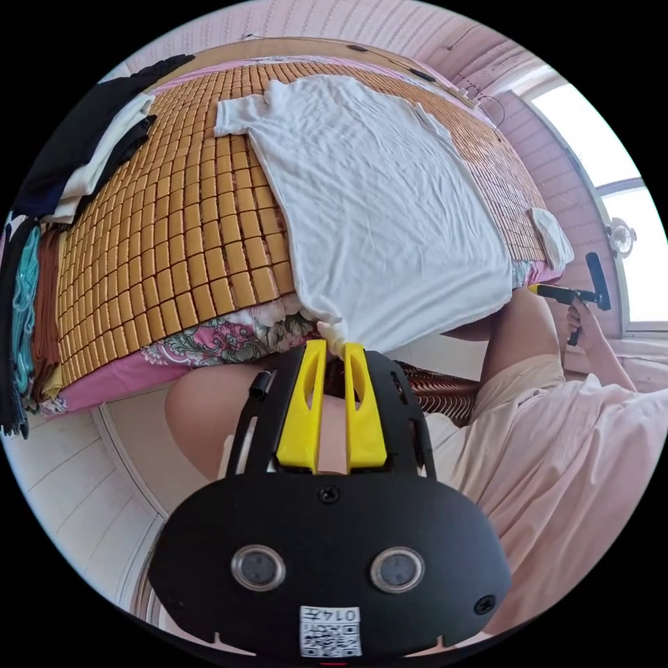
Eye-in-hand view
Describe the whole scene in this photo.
A white T-shirt is spread out on a bed covered with a tan tiled mat, and a gripper with yellow jaws is at its near edge. More clothes are piled on the left side of the bed. A person in light clothing sits beside the bed holding another black and yellow tool, with a bright window on the right.
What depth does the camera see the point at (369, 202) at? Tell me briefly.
That's 9.0 inches.
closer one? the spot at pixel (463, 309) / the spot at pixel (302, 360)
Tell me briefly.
I'd say the spot at pixel (302, 360).
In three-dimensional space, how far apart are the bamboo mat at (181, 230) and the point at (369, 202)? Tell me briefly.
About 9.8 inches, straight-line.
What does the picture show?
A white T-shirt lies on a mat-covered bed with a yellow-jawed gripper at its near edge, while a person sits beside the bed.
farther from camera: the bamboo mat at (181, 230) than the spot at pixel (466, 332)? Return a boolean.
false
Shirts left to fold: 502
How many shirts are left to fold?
502 shirts
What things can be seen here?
A white T-shirt, a tan tiled mat, a bed with floral bedding, a pile of clothes, a black gripper with yellow jaws, a person, a black and yellow handheld tool and a window.
